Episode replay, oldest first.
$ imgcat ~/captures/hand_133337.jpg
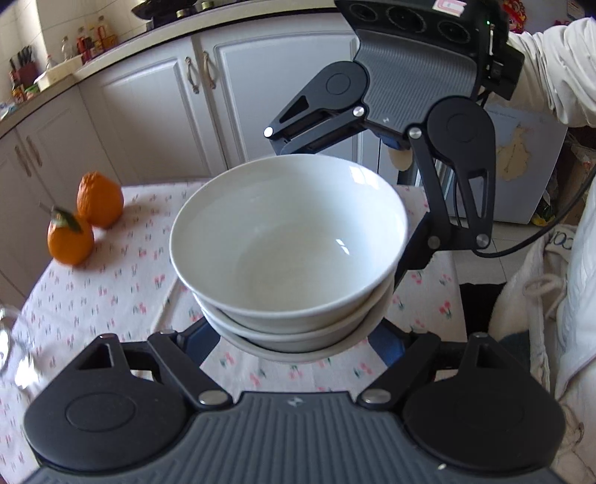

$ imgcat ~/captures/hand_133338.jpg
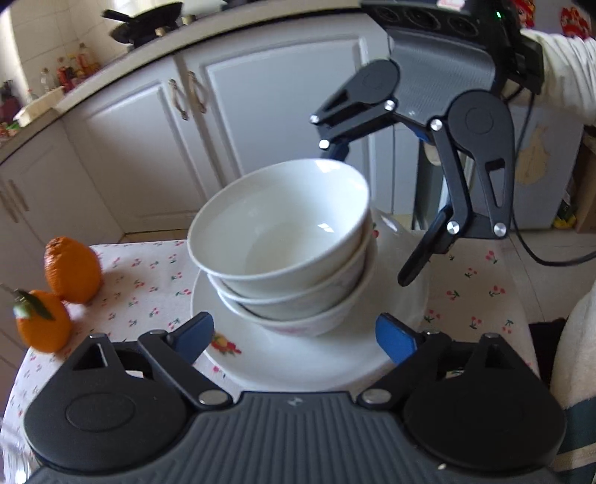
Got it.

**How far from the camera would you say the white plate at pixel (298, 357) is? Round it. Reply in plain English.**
From where the picture was taken, the white plate at pixel (298, 357) is about 0.20 meters away.

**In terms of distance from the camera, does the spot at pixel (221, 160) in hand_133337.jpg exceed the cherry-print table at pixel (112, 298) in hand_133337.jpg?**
yes

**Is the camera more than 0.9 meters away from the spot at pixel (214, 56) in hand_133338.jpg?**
no

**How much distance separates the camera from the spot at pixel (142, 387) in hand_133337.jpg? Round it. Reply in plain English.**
The camera's distance to the spot at pixel (142, 387) in hand_133337.jpg comes out to 0.06 meters.

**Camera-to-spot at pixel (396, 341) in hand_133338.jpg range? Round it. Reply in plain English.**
From where the picture was taken, the spot at pixel (396, 341) in hand_133338.jpg is about 0.12 meters away.

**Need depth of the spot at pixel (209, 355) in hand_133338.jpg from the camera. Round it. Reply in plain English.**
The range from the camera to the spot at pixel (209, 355) in hand_133338.jpg is 0.17 meters.

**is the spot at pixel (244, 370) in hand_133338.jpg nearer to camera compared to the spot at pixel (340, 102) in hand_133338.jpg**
yes

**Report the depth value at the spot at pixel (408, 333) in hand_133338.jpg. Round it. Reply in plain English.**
The range from the camera to the spot at pixel (408, 333) in hand_133338.jpg is 0.11 meters.

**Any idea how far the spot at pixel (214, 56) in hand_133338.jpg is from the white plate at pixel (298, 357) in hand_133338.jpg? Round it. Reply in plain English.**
The distance of the spot at pixel (214, 56) in hand_133338.jpg from the white plate at pixel (298, 357) in hand_133338.jpg is about 0.76 meters.

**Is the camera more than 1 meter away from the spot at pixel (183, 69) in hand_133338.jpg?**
no

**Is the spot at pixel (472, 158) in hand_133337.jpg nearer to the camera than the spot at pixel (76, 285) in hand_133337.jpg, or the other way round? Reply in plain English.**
Of the two, the spot at pixel (76, 285) in hand_133337.jpg and the spot at pixel (472, 158) in hand_133337.jpg, the one nearest the camera is the spot at pixel (472, 158) in hand_133337.jpg.

